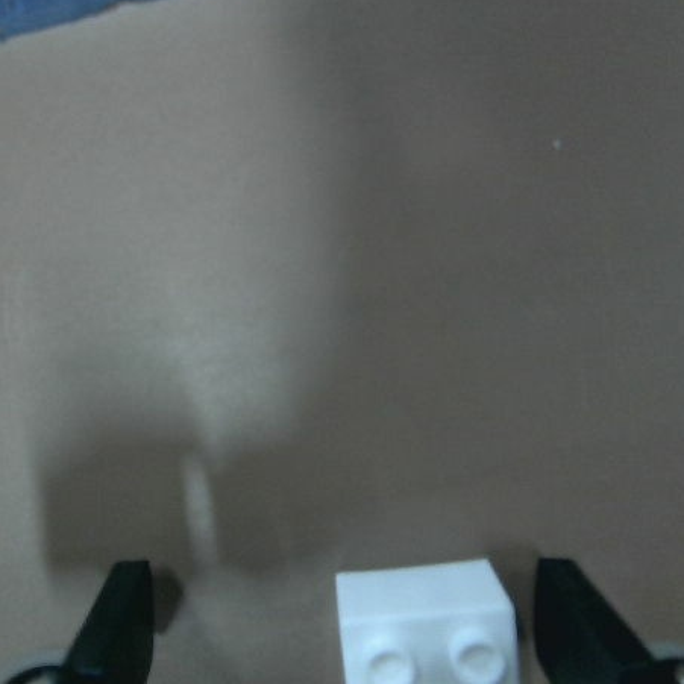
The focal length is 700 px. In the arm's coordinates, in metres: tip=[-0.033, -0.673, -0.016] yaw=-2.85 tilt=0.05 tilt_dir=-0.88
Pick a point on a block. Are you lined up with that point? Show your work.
Block: at (429, 624)
Where the gripper would land: (348, 575)
Error right in the picture ≈ 0.014 m
Error up in the picture ≈ 0.002 m
Picture right, in the arm's axes = (cos(yaw), sin(yaw)) = (cos(-2.85), sin(-2.85)) = (-0.958, -0.287)
Picture up, in the arm's axes = (-sin(yaw), cos(yaw)) = (0.287, -0.958)
Move = error right × picture right + error up × picture up = 0.014 × (-0.958, -0.287) + 0.002 × (0.287, -0.958) = (-0.013, -0.006) m
Goal = tip + move = (-0.033, -0.673) + (-0.013, -0.006) = (-0.046, -0.679) m
Length of the move = √((-0.013)² + (-0.006)²) = 0.014 m
Lined up (within 0.02 m)? 0.014 < 0.02, so yes
